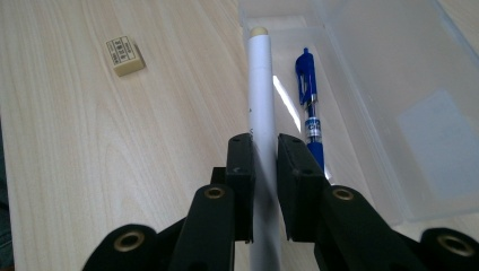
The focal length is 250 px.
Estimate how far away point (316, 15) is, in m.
0.234
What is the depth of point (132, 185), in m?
0.170
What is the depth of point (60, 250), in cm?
15.1
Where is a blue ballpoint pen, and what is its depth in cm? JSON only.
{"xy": [307, 95], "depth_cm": 19.7}
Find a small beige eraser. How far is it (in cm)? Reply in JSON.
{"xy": [124, 54], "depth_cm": 20.2}
